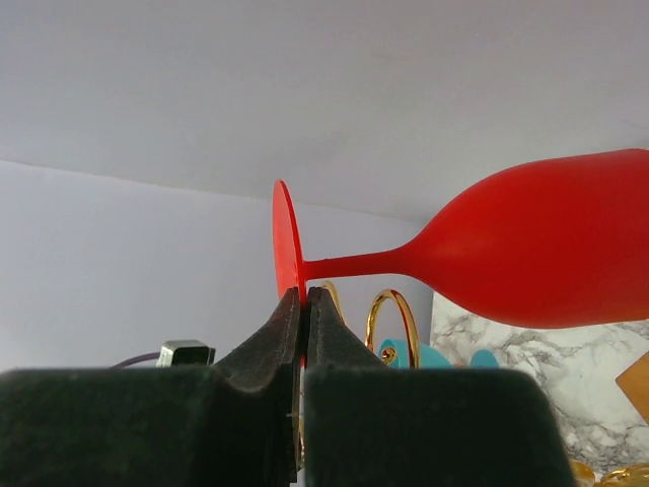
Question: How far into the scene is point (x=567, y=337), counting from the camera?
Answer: Approx. 48.5 cm

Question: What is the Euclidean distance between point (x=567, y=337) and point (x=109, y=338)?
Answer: Approx. 73.6 cm

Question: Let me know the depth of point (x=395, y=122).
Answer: Approx. 44.5 cm

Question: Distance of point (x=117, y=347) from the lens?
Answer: Approx. 72.1 cm

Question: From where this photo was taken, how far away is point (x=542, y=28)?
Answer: Approx. 28.1 cm

